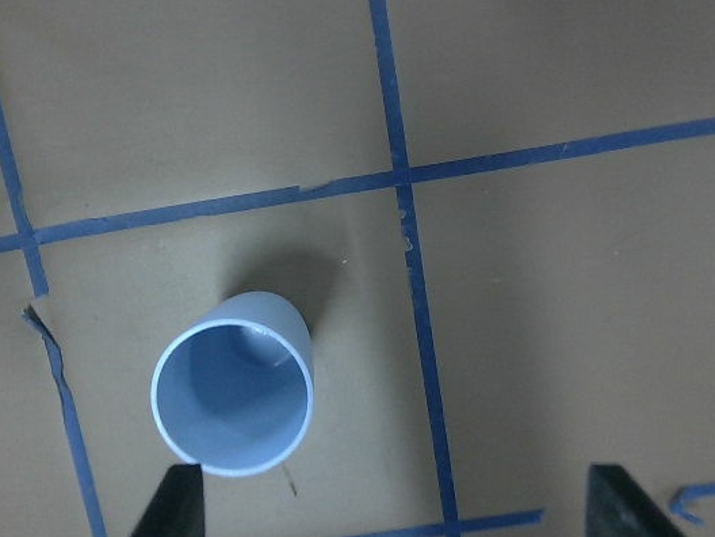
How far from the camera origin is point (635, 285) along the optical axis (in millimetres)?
403

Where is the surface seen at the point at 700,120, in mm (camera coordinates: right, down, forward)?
(209, -90, 382)

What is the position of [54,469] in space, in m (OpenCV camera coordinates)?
(-0.207, 0.138, 0.428)

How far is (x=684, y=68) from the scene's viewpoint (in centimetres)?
37.6

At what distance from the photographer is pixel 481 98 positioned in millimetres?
379

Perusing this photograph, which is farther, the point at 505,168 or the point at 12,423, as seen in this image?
the point at 12,423

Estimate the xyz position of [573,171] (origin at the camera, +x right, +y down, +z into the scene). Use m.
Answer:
(0.133, -0.060, 0.388)

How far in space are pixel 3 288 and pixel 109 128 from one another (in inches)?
4.99

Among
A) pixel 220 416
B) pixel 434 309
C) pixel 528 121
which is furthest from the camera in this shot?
pixel 434 309

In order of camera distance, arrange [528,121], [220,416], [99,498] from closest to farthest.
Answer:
[220,416] < [528,121] < [99,498]

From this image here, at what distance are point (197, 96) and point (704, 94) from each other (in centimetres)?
30.7

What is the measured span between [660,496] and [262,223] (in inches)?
12.82

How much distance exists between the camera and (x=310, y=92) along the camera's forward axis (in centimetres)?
37.7

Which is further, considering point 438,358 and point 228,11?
point 438,358

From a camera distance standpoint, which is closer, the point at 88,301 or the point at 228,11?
the point at 228,11

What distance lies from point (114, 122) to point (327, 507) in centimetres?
29.0

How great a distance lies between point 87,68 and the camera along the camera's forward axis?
37.3 centimetres

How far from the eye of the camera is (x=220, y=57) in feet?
1.22

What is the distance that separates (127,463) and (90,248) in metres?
0.15

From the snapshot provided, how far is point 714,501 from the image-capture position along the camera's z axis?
0.43 m

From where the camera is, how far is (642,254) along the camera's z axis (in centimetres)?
39.9

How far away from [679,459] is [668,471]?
1.1cm

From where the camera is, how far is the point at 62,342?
0.41 metres
